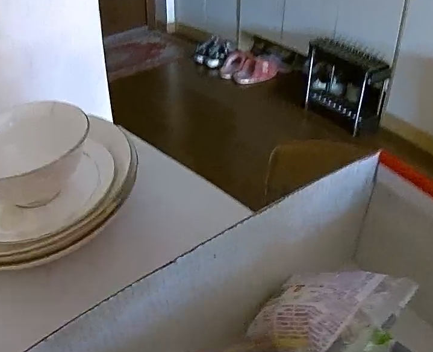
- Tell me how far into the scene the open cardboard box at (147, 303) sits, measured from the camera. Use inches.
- About 8.2 inches
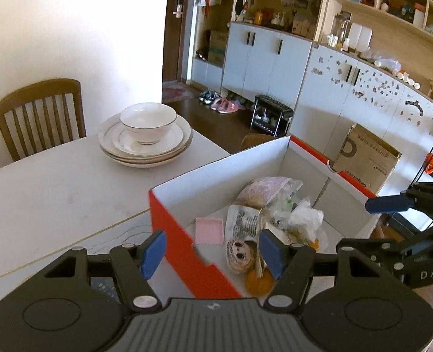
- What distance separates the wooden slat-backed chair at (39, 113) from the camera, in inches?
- About 32.0 inches
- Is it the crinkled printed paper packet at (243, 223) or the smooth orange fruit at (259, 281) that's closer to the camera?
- The smooth orange fruit
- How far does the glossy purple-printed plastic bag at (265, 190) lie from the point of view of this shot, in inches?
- About 13.3 inches
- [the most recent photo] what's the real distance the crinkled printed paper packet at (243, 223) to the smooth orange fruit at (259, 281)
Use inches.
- About 3.8 inches
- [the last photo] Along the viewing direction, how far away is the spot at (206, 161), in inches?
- About 18.9 inches
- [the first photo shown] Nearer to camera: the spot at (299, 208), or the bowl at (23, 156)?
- The spot at (299, 208)
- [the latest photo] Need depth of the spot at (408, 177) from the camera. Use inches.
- About 50.8 inches
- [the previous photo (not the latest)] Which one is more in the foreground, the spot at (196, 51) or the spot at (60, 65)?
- The spot at (60, 65)
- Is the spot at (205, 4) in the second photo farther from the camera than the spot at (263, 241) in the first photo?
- Yep
